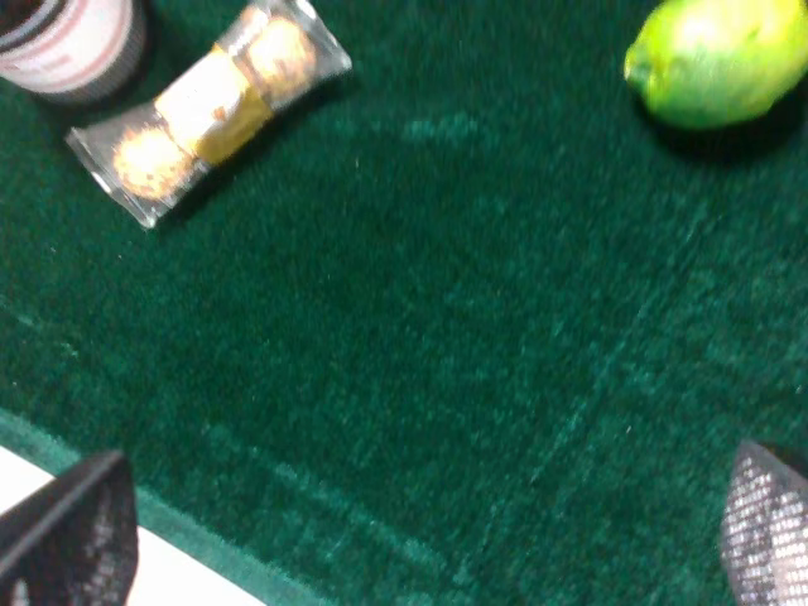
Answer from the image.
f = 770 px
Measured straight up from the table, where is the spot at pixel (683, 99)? 4.4 cm.
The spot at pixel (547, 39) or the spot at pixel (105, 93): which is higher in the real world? The spot at pixel (105, 93).
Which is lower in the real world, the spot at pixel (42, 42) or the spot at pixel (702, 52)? The spot at pixel (702, 52).
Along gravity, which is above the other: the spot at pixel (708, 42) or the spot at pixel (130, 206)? The spot at pixel (708, 42).
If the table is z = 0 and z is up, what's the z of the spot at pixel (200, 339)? 0.0 cm.
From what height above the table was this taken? 40.3 cm.
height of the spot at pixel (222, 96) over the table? 4.3 cm.
